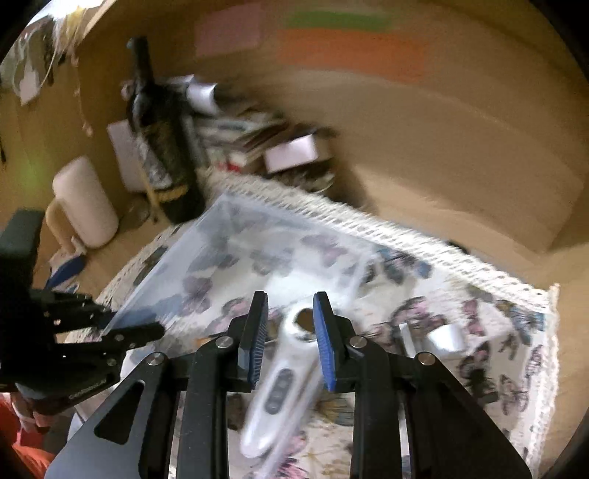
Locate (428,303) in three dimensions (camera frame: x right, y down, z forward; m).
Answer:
(0.163, 0.068, 0.223)

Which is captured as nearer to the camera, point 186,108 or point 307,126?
point 186,108

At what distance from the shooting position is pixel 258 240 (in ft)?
0.909

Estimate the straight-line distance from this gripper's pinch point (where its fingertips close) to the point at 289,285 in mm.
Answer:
119

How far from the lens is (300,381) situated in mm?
160

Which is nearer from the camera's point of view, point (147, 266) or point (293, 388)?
point (293, 388)

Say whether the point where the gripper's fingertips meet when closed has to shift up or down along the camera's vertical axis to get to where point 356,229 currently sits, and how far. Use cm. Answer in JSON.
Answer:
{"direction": "up", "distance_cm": 5.7}

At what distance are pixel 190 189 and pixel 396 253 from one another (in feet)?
0.973

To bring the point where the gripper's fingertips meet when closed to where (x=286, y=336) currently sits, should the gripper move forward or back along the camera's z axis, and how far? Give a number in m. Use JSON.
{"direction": "forward", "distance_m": 0.045}

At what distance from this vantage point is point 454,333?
0.536 ft

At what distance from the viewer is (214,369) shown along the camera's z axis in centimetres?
6.1

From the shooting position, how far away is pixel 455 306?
214mm

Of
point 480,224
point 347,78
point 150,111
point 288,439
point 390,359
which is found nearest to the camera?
point 390,359

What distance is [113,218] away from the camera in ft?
1.029

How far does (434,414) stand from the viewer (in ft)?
0.139

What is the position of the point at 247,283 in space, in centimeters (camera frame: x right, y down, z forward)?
(-4.6, 4.2, 24.8)

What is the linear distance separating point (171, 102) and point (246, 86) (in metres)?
0.147

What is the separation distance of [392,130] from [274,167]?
175 millimetres

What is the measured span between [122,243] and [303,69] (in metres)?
0.396

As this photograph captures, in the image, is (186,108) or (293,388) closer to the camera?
(293,388)

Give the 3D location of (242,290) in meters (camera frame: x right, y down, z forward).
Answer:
(-0.051, 0.049, 0.242)

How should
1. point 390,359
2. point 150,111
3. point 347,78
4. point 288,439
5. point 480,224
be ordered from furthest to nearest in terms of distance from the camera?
point 480,224 > point 347,78 > point 150,111 > point 288,439 > point 390,359

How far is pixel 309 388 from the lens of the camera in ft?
0.536

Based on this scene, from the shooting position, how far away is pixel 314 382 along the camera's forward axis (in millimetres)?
167

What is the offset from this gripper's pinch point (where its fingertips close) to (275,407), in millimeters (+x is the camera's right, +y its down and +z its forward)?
(-11, 91, 16)

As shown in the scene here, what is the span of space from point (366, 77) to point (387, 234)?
0.213 meters

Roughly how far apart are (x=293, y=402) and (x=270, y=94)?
40.1 cm
